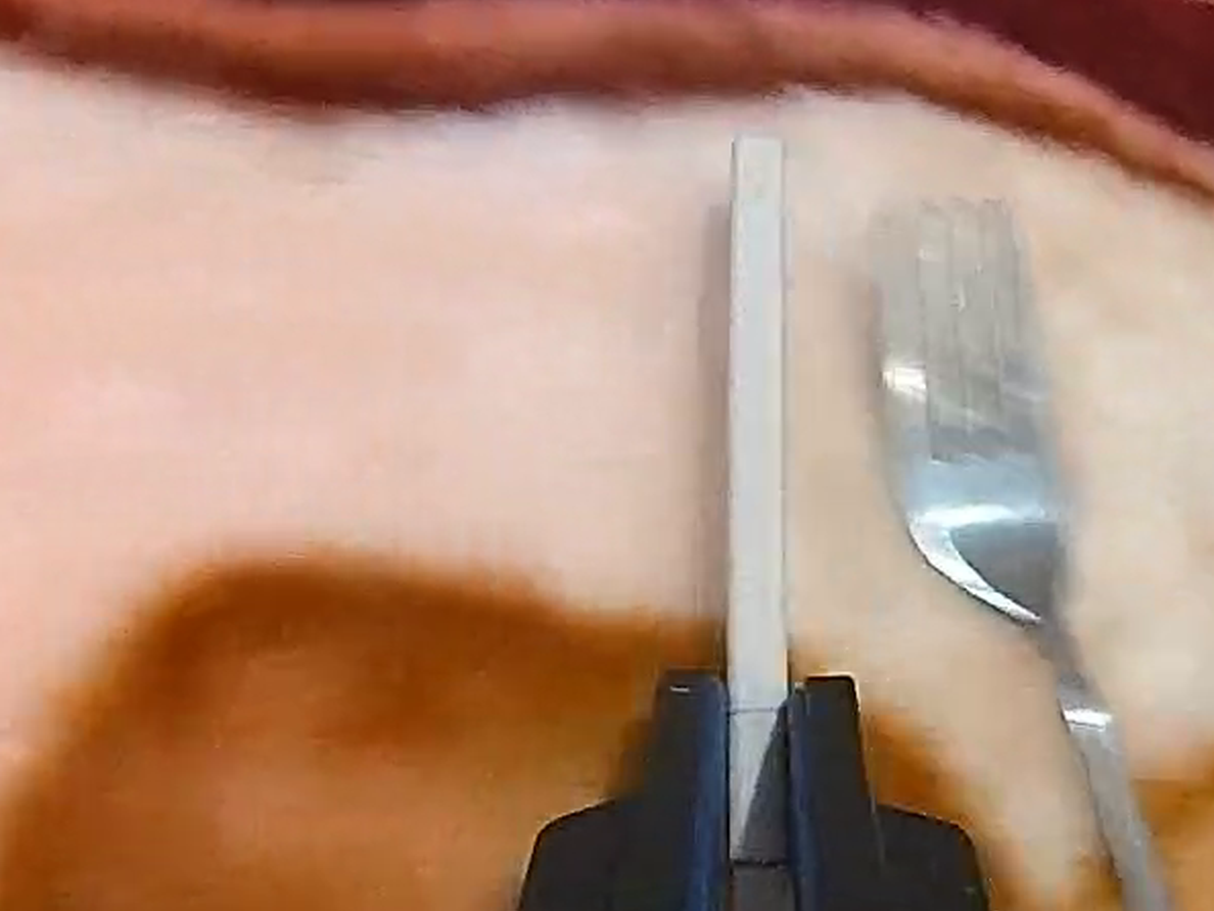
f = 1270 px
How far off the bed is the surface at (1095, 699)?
Around 0.0 in
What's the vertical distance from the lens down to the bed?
Around 5.0 in
